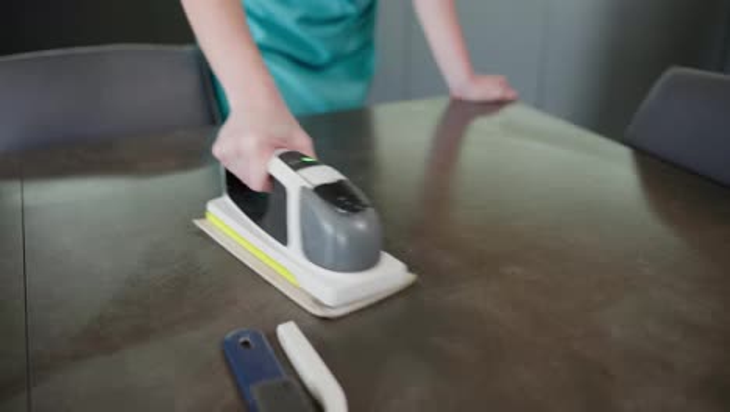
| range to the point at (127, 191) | 147 centimetres |
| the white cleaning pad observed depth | 122 centimetres |
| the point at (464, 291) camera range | 121 centimetres |
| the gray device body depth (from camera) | 118 centimetres |
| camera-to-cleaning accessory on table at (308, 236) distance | 121 centimetres |
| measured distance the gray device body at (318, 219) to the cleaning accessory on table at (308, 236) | 4 centimetres |
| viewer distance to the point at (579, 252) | 130 centimetres |
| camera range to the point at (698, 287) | 122 centimetres |
